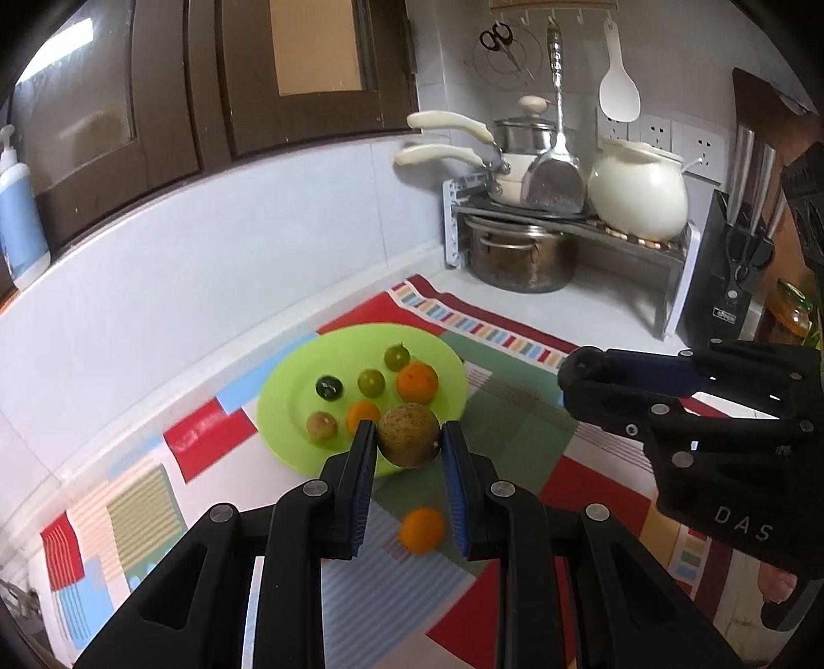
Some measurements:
What width must the gripper clear to close on the small greenish-brown fruit at x=407, y=428 in inches?
0.9 inches
Camera-to-green plate at x=341, y=354 range in inches?
14.7 inches
